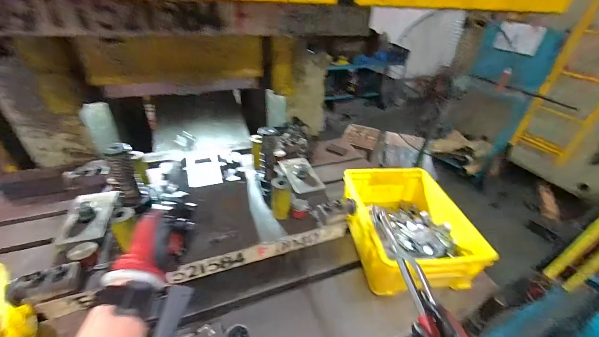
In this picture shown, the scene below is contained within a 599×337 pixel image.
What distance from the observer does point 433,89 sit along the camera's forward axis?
1.582 metres

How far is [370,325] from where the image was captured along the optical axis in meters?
0.591

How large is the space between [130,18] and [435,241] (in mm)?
738

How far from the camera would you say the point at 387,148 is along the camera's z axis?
7.709 feet

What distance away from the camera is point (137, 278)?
12.43 inches

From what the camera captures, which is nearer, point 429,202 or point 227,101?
point 429,202

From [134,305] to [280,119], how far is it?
868 millimetres

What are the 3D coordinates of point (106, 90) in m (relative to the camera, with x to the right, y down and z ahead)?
(-0.279, -0.113, 0.381)

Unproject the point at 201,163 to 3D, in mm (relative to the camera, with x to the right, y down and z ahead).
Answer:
(-234, -11, 628)

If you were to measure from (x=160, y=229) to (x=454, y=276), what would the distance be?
23.75 inches

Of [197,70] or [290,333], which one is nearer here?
[197,70]

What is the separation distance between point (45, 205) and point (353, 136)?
1.719 metres

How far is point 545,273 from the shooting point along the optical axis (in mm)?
639

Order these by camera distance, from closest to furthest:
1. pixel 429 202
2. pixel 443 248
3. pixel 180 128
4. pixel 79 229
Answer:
pixel 79 229 → pixel 443 248 → pixel 429 202 → pixel 180 128

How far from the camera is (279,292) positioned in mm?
607

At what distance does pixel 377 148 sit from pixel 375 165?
0.149 m

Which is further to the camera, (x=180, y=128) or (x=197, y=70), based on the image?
(x=180, y=128)

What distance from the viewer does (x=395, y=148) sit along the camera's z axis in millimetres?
2280

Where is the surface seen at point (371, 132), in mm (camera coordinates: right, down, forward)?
(582, -290, 2140)

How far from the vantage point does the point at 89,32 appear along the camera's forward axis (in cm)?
31.5

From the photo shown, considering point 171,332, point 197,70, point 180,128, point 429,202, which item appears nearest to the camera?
point 171,332

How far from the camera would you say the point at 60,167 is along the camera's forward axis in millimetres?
844

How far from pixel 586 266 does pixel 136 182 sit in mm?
991
